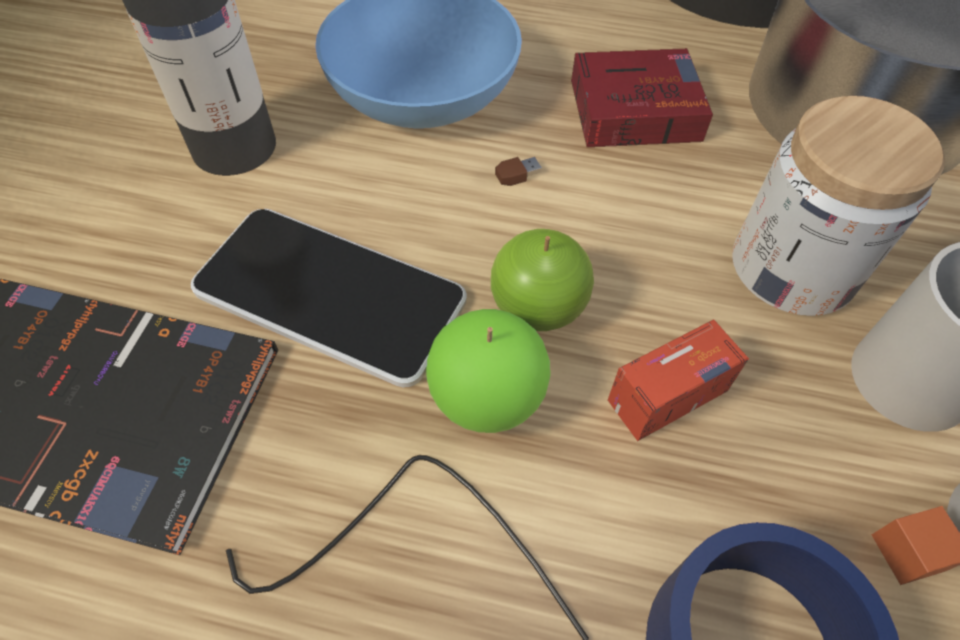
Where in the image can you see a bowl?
(418, 57)

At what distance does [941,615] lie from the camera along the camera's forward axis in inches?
13.17

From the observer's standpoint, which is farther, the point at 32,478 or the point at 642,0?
the point at 642,0

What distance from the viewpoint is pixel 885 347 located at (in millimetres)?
374

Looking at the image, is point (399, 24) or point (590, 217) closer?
point (590, 217)

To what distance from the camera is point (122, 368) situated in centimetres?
39.1

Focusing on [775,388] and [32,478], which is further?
[775,388]

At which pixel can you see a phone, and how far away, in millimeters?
[331, 295], 424 millimeters

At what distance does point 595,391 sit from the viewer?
0.399 meters

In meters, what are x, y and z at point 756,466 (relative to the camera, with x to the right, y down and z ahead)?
(0.147, 0.078, 0.375)

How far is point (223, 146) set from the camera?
46.7 centimetres

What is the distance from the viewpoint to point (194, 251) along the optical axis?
0.452 m

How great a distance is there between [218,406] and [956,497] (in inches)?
15.25

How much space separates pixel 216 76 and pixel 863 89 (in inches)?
15.79

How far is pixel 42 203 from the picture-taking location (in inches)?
18.62

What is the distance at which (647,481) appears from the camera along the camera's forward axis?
370 mm

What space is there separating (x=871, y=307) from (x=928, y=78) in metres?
0.140

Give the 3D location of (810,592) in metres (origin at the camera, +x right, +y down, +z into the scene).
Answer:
(0.153, 0.126, 0.325)

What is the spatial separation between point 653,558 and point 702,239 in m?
0.214
